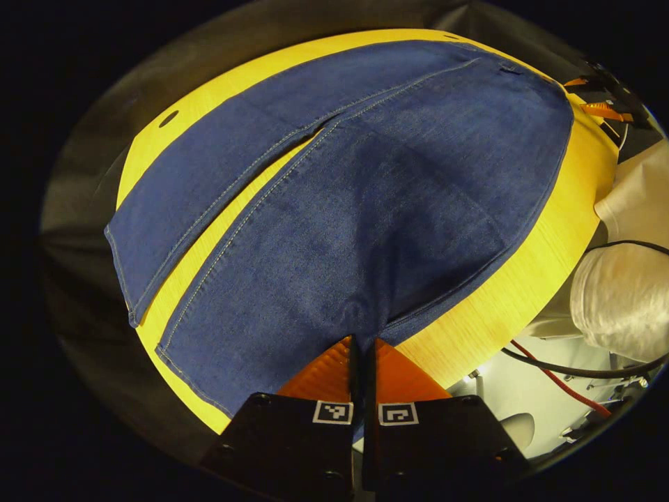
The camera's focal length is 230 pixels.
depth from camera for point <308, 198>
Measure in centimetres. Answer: ~15.3 cm
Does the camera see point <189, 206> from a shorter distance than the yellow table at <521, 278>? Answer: no
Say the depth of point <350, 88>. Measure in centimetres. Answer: ~18.1 cm
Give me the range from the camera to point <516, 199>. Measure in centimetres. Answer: ~11.9 cm
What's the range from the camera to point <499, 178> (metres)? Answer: ~0.124 m
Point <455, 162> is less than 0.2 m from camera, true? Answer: yes
